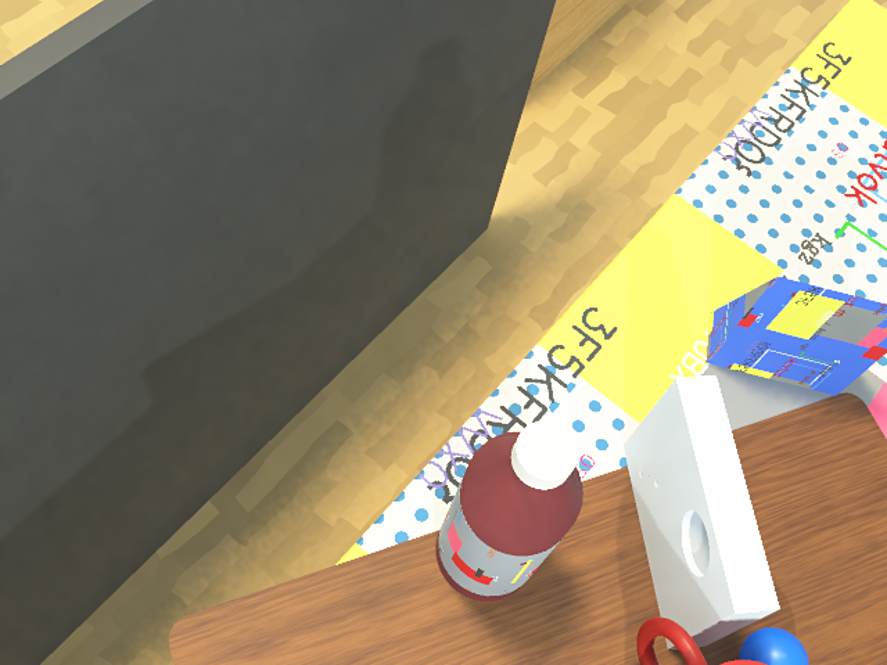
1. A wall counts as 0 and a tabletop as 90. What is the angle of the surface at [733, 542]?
90 degrees
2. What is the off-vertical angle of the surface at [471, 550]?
0 degrees
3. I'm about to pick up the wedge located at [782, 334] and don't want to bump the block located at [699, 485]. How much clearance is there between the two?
7.6 cm
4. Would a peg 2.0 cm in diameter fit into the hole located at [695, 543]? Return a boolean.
true
